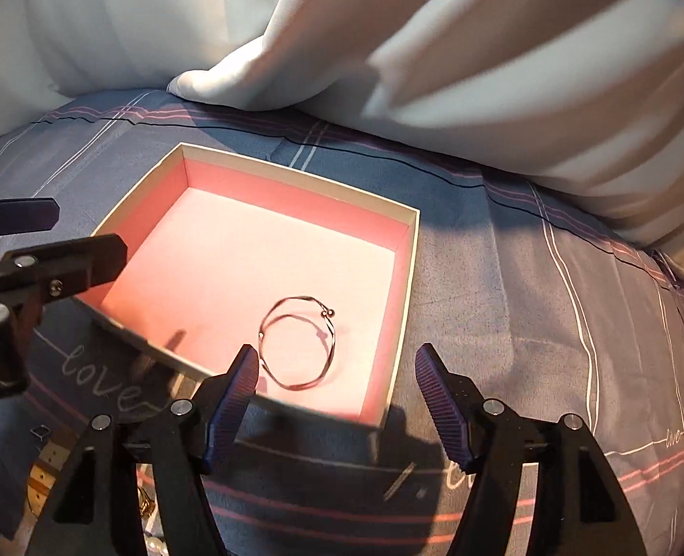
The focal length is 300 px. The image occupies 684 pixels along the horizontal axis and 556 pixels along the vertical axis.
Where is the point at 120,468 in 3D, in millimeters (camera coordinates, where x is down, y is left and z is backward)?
(50, 57, -48)

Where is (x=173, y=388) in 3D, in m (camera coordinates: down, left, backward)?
(0.067, 0.100, -0.147)

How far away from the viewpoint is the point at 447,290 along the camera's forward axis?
0.221m

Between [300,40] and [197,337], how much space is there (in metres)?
0.218

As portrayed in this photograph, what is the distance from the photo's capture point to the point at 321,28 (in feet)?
0.510

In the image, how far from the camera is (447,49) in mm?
164

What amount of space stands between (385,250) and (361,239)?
0.021m

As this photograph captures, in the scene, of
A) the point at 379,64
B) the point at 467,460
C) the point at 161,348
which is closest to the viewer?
the point at 467,460

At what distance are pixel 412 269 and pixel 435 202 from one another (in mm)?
140

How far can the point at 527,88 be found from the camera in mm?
179

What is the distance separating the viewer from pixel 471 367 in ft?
0.588

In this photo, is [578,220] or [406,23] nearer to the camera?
[406,23]

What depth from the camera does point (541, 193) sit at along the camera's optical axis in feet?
1.110

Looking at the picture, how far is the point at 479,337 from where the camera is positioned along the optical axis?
0.193m

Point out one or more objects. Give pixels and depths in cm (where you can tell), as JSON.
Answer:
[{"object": "open box", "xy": [410, 268], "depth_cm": 17.0}, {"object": "thin silver bangle", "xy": [298, 340]}, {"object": "tan watch strap", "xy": [45, 470]}]

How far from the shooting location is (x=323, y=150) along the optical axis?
0.970 feet

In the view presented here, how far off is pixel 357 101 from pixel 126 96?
0.402 m

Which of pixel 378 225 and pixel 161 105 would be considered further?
pixel 161 105
